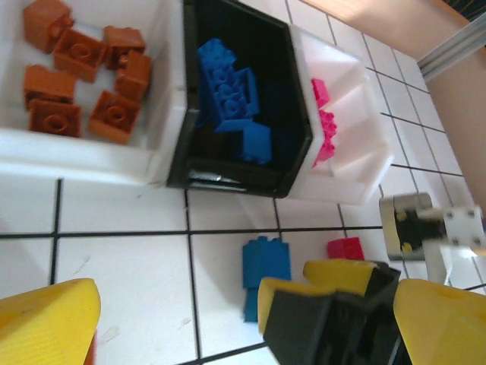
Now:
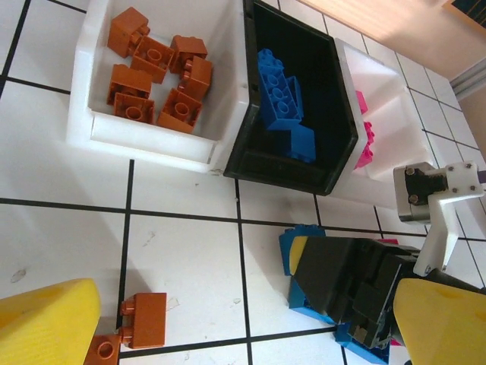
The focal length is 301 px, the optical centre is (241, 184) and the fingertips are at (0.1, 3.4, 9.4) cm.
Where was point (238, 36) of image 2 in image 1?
[175, 29]
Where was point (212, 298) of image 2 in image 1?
[157, 321]
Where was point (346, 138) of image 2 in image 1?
[301, 138]
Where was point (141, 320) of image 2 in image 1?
out of view
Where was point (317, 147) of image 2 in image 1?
[273, 146]
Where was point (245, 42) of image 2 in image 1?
[183, 37]
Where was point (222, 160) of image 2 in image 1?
[162, 172]
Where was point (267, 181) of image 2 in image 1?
[216, 189]
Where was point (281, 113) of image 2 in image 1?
[229, 113]
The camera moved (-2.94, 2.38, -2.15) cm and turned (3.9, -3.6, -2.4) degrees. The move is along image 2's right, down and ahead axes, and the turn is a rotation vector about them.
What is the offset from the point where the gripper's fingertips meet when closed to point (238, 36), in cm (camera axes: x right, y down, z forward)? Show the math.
Same point in image 1: (175, 29)
Lens distortion: small
With the camera's turn undone = (175, 29) rotated by (-3.9, 3.6, 2.4) degrees = (202, 53)
Disparity in x = 202 - 238 = -36 px
Pixels from centre = 202 - 241 = -39 px
Depth = (focal length · move right - pixels from centre · move ahead) / disparity = (301 · (-2.94) - (-39) · (-2.15)) / (-36) = (-884.94 - 83.85) / (-36) = -968.79 / (-36) = 26.9 cm
Right of the camera = (x - centre x) · depth / focal length = (238 - 241) · 26.9 / 301 = -0.3 cm
Down from the camera = (y - centre y) · depth / focal length = (36 - 184) · 26.9 / 301 = -13.2 cm
Offset = (right, down, depth) - fingertips = (-0.3, -13.2, 26.9) - (0.1, 3.4, 9.4) = (-0.4, -16.6, 17.5) cm
If I closed now, would that point be between the fingertips? no
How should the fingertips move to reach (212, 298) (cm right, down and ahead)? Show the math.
Same point in image 1: (157, 321)
Lens distortion: small
With the camera's turn undone = (157, 321) rotated by (-3.9, 3.6, 2.4) degrees = (168, 341)
Disparity in x = 168 - 212 = -44 px
Pixels from centre = 168 - 241 = -73 px
Depth = (focal length · move right - pixels from centre · move ahead) / disparity = (301 · (-2.94) - (-73) · (-2.15)) / (-44) = (-884.94 - 156.95) / (-44) = -1041.89 / (-44) = 23.7 cm
Right of the camera = (x - centre x) · depth / focal length = (212 - 241) · 23.7 / 301 = -2.3 cm
Down from the camera = (y - centre y) · depth / focal length = (298 - 184) · 23.7 / 301 = 9.0 cm
Offset = (right, down, depth) - fingertips = (-2.3, 9.0, 23.7) - (0.1, 3.4, 9.4) = (-2.4, 5.6, 14.3) cm
If I closed now, would that point be between the fingertips? no
